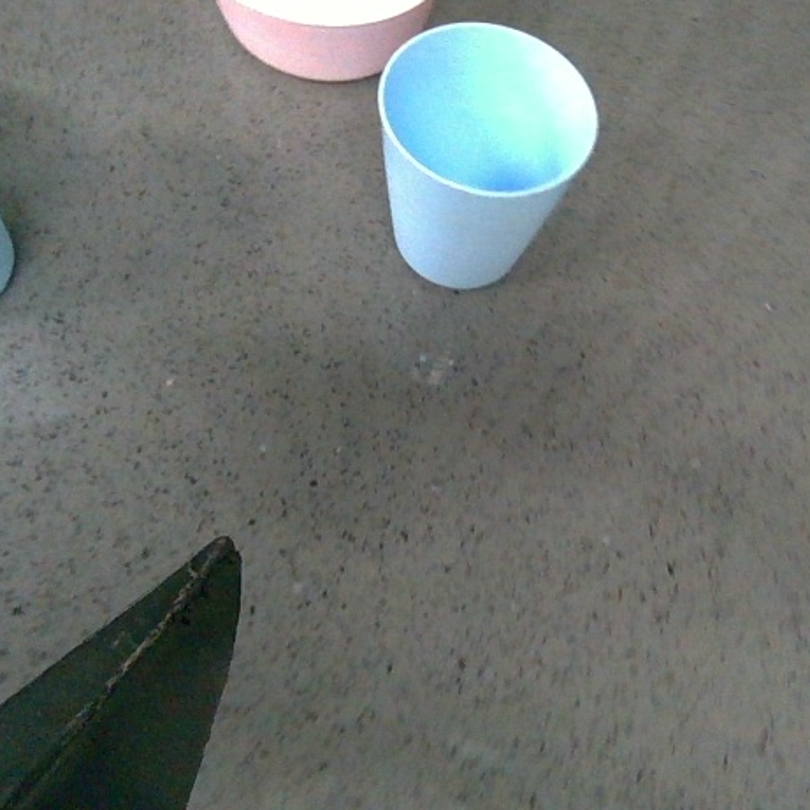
width (the cup at x=487, y=111) - 7 cm
depth to the cup at x=487, y=111 - 28 cm
